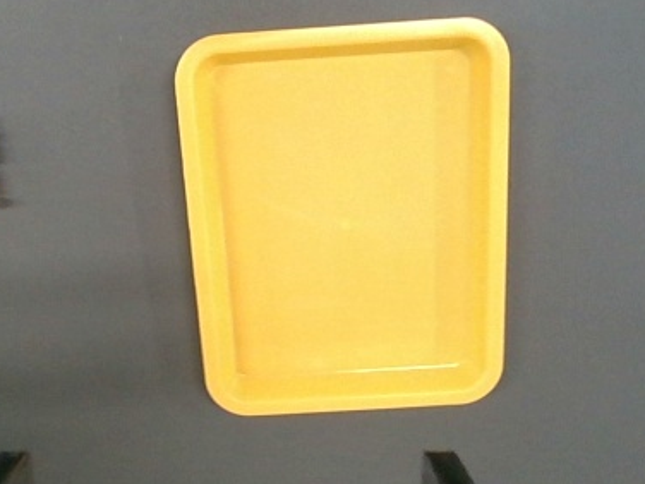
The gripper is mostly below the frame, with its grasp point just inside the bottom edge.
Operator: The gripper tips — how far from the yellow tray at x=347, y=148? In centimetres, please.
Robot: 43.4 cm, roughly.
